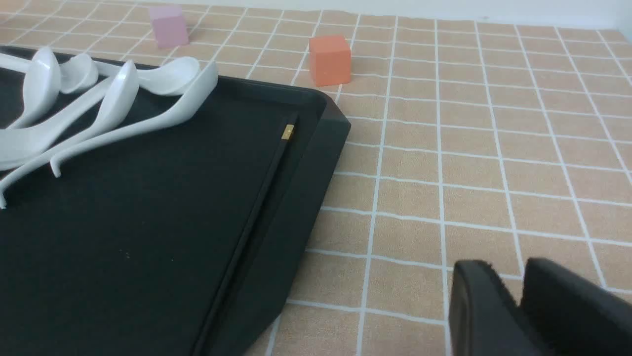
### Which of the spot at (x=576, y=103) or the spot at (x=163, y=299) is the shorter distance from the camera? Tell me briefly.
The spot at (x=163, y=299).

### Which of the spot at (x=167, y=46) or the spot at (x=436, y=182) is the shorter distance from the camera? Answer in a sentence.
It looks like the spot at (x=436, y=182) is nearer.

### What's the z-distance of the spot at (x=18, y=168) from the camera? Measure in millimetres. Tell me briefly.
330 mm or so.

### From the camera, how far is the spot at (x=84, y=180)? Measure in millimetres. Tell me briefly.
Looks like 347 mm.

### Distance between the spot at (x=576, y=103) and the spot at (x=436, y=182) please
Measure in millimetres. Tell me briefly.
Estimated: 183 mm.

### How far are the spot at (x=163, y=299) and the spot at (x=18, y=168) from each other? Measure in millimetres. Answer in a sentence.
I get 163 mm.

